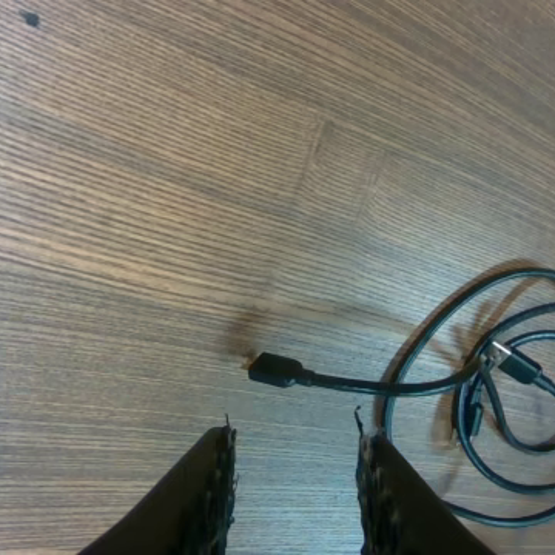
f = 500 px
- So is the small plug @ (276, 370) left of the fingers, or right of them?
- left
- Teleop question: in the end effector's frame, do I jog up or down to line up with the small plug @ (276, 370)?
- down
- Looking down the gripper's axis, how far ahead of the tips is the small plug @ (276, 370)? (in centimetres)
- 12.2 cm
